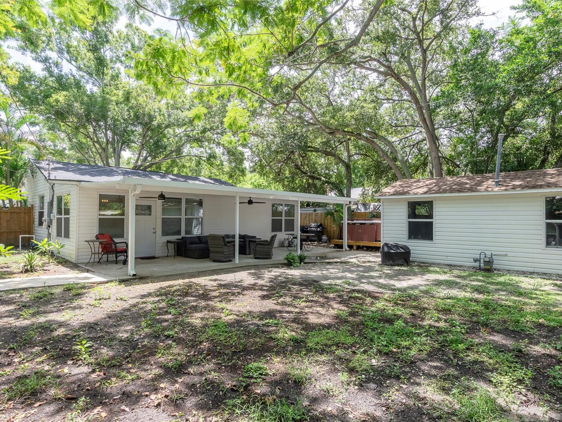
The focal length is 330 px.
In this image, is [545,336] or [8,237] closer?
[545,336]

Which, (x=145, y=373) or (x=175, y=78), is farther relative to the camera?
(x=175, y=78)

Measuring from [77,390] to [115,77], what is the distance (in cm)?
2109

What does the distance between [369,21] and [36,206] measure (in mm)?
13971

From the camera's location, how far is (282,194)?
11081 mm

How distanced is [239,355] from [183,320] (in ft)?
4.71

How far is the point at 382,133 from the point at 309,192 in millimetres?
6581

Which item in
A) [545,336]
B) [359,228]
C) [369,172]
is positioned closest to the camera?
[545,336]

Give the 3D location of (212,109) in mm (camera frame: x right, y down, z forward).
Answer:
(-3512, -5231, 17084)

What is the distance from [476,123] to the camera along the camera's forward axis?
13805 millimetres

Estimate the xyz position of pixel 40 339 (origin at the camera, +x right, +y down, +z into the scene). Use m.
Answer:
(-2.89, 1.54, 4.03)

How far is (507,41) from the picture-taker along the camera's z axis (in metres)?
12.5

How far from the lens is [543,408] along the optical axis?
2.59m

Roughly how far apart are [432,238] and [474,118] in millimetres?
6857

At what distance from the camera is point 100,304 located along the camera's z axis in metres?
5.50

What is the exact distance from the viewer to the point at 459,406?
2.60m

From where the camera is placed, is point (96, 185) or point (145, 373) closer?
point (145, 373)

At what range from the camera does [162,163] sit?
2318 centimetres

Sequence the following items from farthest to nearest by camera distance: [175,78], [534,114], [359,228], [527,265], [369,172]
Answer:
[369,172]
[359,228]
[534,114]
[527,265]
[175,78]

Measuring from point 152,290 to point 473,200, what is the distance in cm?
901

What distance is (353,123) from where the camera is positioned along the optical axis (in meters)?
15.0

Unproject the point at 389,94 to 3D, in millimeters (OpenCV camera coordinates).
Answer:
(5644, -6064, 16898)

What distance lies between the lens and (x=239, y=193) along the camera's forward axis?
10.1 meters
